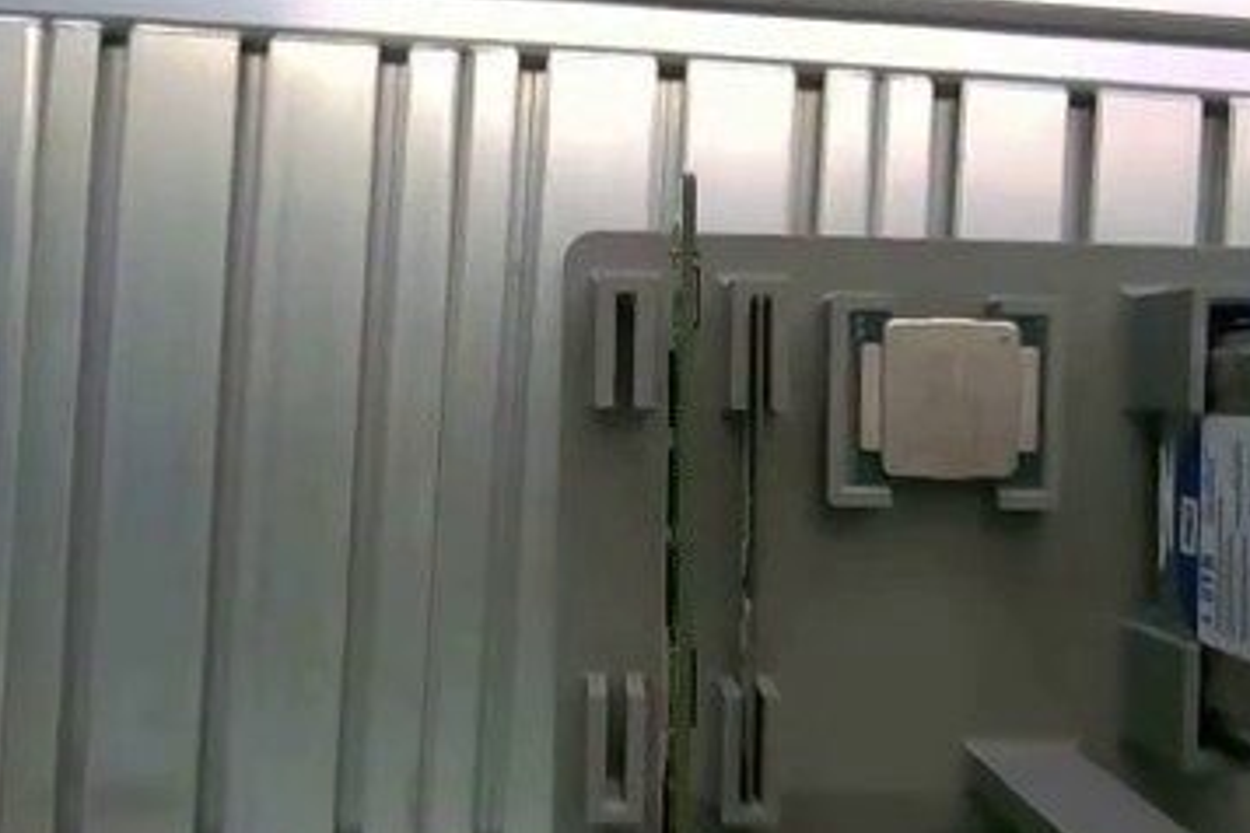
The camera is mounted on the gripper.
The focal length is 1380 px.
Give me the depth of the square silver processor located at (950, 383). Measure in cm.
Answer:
around 37.6 cm
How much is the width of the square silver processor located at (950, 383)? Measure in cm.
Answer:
around 4.3 cm
